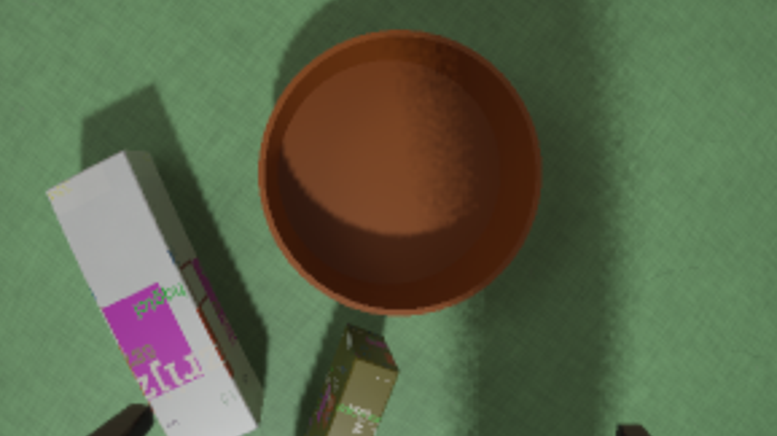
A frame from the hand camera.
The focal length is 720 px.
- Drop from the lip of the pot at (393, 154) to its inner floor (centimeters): 4.5
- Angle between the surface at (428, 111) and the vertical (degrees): 90
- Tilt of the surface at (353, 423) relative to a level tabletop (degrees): 0
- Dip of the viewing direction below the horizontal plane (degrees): 82
